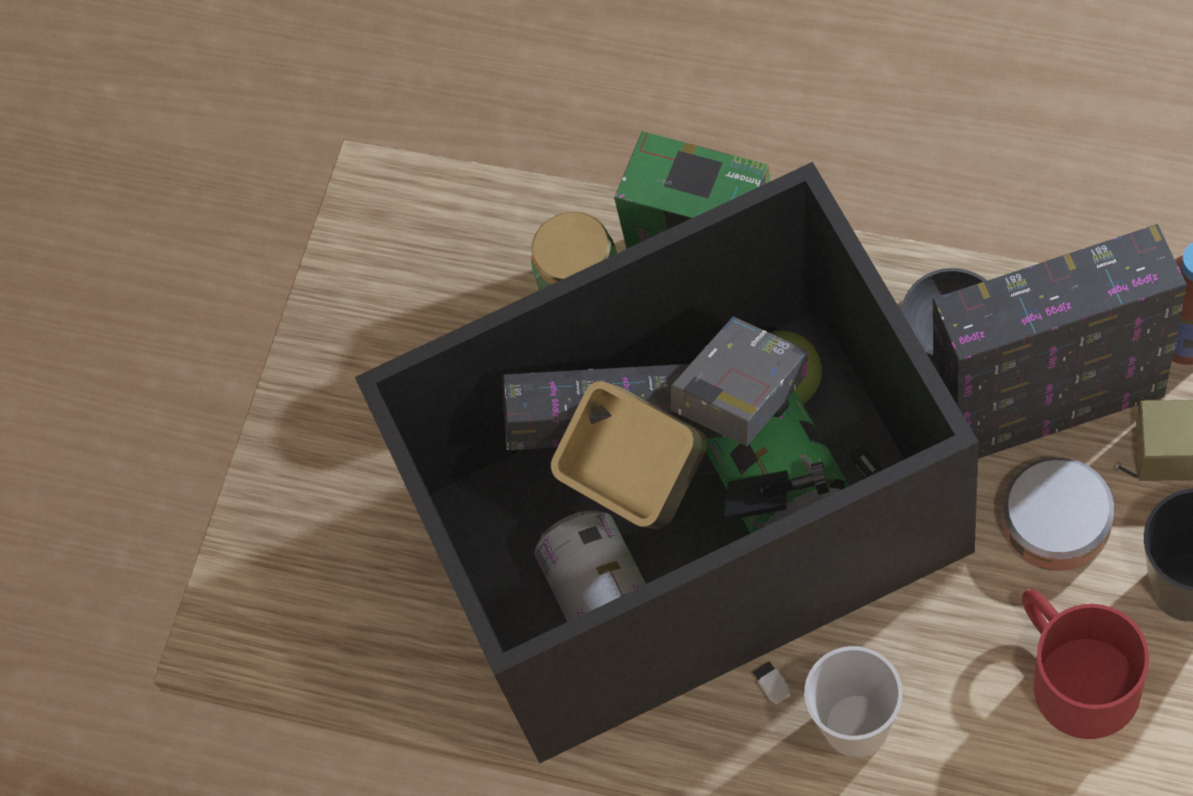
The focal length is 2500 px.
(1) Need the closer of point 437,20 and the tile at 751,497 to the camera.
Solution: The tile at 751,497 is in front.
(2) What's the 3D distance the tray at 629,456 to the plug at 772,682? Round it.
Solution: Straight line: 0.2 meters.
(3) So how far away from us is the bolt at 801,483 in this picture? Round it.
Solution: Close to 1.9 meters.
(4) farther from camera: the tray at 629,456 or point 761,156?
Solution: The more distant is point 761,156.
